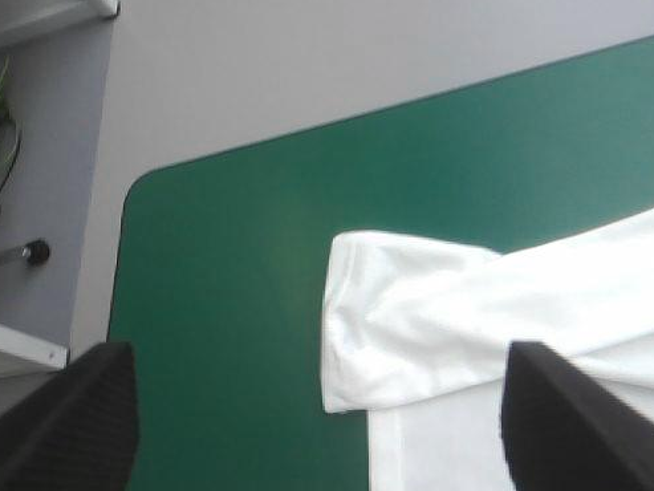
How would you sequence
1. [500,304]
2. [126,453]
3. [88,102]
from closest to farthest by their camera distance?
[126,453]
[500,304]
[88,102]

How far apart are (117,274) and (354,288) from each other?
23.0 cm

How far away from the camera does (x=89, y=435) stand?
9.9cm

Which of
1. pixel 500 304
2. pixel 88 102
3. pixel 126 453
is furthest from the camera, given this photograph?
pixel 88 102

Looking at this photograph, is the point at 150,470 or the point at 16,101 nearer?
the point at 150,470

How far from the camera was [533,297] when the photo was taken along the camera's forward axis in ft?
1.458

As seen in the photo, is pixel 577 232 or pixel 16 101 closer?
pixel 577 232

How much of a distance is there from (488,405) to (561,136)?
20.2 cm

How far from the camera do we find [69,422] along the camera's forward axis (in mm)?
92

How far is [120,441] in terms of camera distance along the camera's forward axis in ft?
0.367

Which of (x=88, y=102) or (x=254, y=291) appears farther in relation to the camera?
(x=88, y=102)

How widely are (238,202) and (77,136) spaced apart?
4.921 ft

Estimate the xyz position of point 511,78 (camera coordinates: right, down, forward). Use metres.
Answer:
(0.145, -0.132, 0.516)

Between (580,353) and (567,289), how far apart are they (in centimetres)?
4.3

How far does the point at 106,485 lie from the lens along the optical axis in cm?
10.7

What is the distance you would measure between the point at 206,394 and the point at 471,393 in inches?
7.81

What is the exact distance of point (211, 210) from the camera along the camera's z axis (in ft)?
1.878

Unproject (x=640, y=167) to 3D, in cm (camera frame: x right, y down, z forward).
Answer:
(21.4, -5.3, 45.3)

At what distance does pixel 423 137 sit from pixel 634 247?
0.576ft

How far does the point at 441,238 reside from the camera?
486 mm

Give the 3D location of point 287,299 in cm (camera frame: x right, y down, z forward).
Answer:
(-3.1, 4.2, 51.2)

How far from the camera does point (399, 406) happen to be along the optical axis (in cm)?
45.0

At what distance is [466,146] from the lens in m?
0.507
